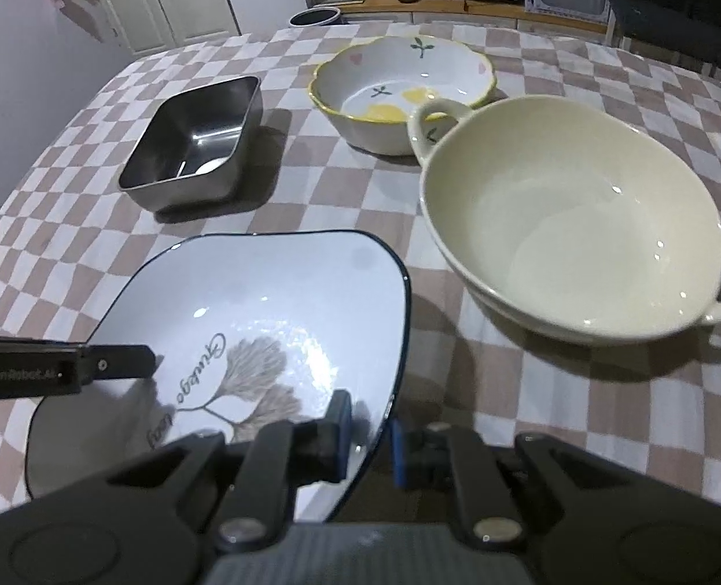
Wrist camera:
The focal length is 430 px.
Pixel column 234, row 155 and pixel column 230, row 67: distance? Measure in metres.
about 0.26 meters
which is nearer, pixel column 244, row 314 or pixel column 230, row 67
pixel column 244, row 314
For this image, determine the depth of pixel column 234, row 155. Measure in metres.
about 0.28 meters
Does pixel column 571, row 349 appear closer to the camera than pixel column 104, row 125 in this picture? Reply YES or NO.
YES
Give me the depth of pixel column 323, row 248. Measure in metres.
about 0.19 meters
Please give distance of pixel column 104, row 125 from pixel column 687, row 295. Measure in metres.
about 0.61 meters
